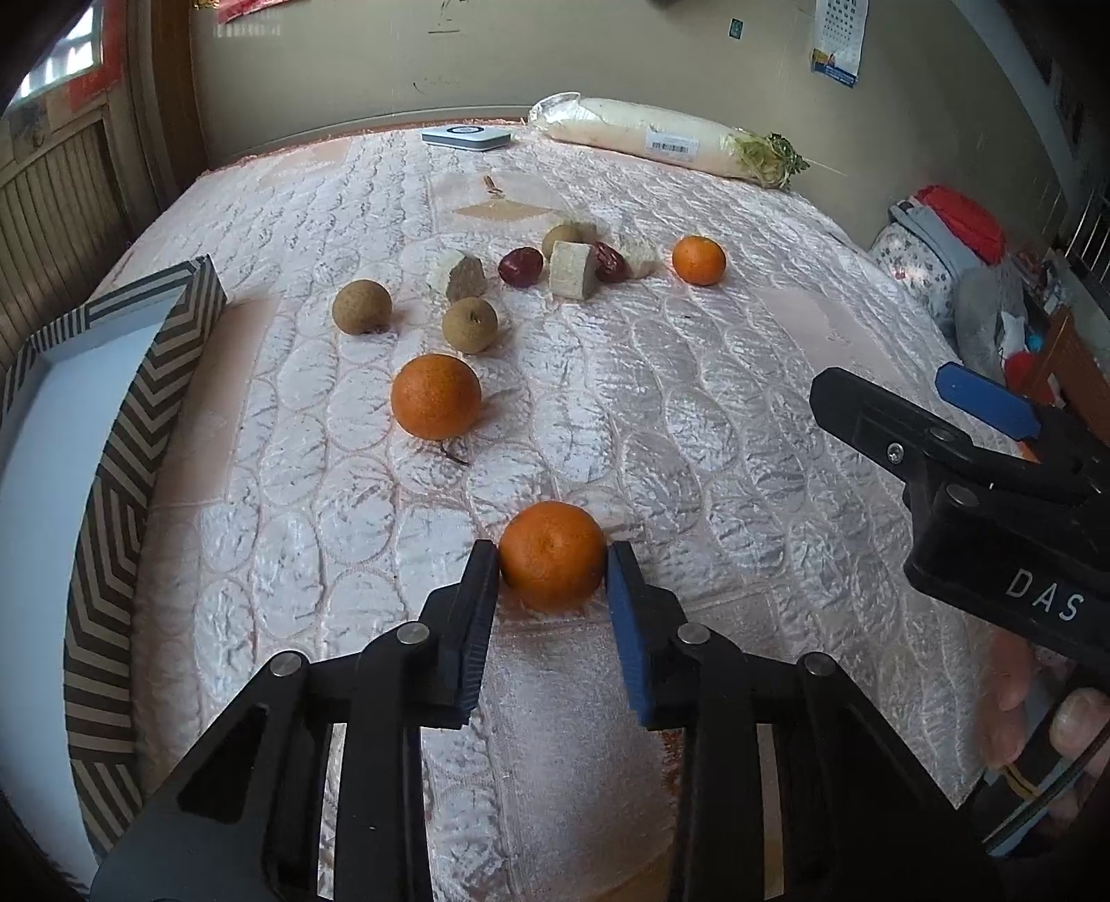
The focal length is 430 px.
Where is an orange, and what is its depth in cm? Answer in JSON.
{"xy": [553, 546], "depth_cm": 11.4}
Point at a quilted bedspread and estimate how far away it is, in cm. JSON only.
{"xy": [653, 405], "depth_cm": 17.7}
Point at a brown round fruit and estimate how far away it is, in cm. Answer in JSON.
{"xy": [364, 305], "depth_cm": 17.1}
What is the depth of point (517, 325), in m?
0.200
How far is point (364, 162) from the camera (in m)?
0.338
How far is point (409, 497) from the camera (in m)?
0.141
